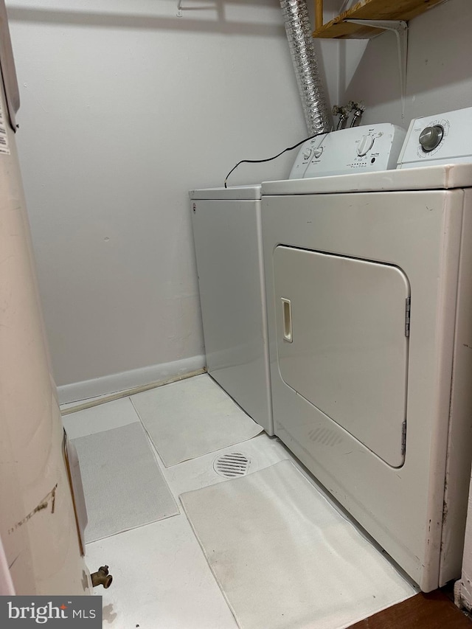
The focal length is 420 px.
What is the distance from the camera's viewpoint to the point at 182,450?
153cm

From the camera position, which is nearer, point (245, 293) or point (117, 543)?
point (117, 543)

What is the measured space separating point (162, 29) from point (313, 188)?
1.21 metres

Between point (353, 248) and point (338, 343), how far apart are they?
0.81 feet

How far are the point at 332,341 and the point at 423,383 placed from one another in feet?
0.96

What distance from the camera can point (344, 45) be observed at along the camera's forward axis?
1.99m

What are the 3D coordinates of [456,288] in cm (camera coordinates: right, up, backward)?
(39, 5, -75)

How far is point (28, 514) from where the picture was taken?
20.6 inches

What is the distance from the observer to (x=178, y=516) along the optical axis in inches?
48.5

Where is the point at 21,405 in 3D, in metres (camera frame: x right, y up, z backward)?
(-0.26, -0.11, -0.52)

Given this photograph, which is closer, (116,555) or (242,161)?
(116,555)

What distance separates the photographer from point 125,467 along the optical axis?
4.81ft

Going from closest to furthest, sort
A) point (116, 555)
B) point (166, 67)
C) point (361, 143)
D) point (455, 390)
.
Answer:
point (455, 390)
point (116, 555)
point (361, 143)
point (166, 67)

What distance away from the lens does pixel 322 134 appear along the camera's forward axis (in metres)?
1.79

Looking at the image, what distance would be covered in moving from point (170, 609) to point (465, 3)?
1973mm

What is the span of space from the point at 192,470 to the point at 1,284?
109 centimetres

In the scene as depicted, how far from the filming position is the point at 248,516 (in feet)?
3.96

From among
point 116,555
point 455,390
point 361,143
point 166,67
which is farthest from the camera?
point 166,67

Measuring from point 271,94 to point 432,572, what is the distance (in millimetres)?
1895

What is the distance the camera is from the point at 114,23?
1.66m

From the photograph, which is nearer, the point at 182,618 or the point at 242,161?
the point at 182,618

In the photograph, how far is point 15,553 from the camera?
492 mm

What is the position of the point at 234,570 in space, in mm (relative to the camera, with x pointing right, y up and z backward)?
(-3, -629, -1045)
